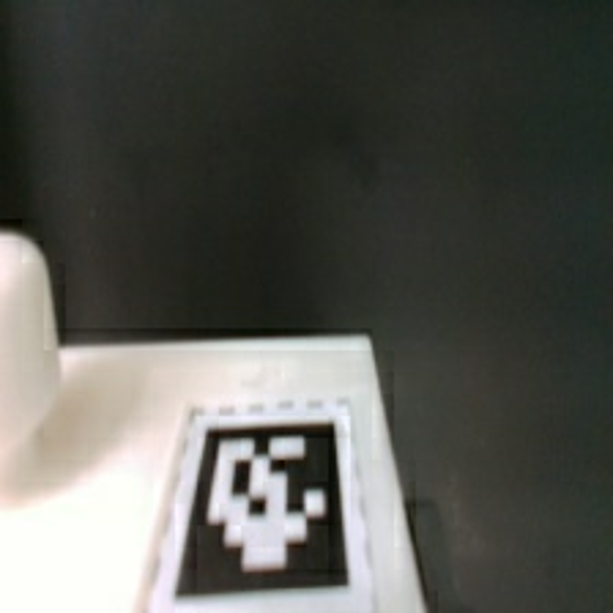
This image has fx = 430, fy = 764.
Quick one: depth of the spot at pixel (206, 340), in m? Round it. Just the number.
0.14
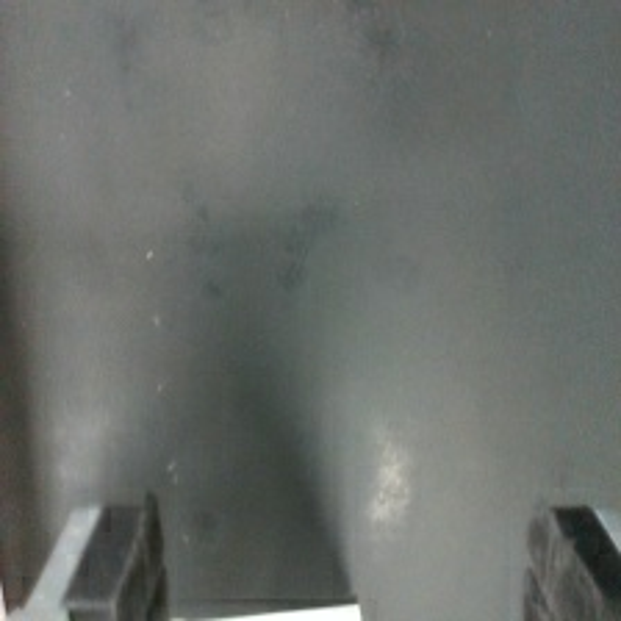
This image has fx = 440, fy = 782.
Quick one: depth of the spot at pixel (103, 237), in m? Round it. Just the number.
0.12
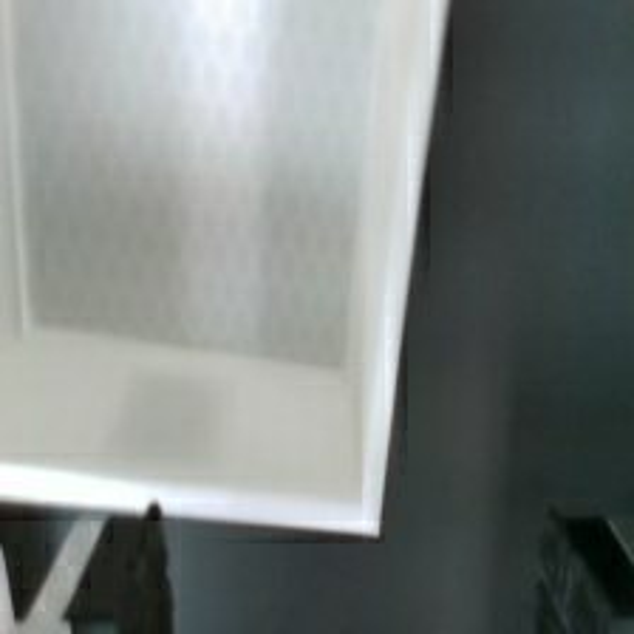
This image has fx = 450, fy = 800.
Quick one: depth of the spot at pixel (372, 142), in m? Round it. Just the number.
0.13
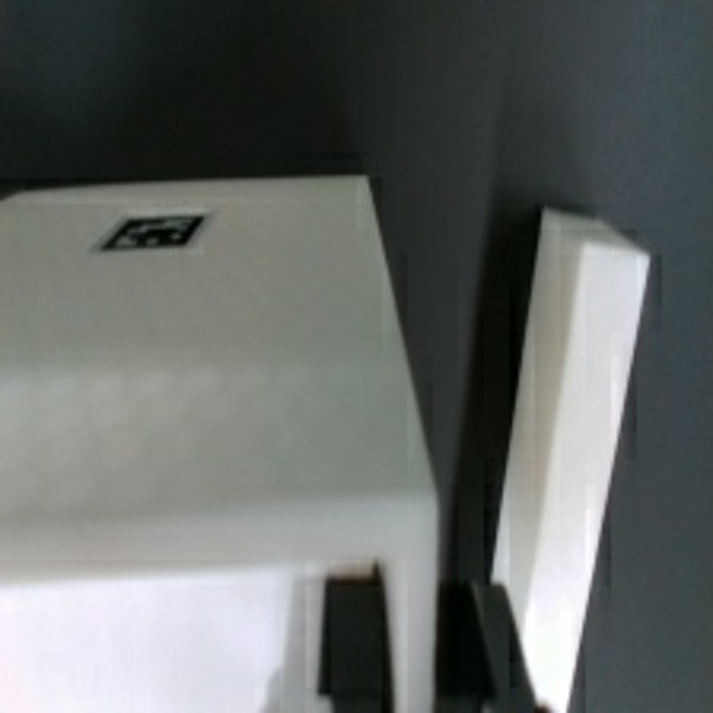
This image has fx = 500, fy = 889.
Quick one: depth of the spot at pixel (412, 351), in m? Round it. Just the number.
0.18
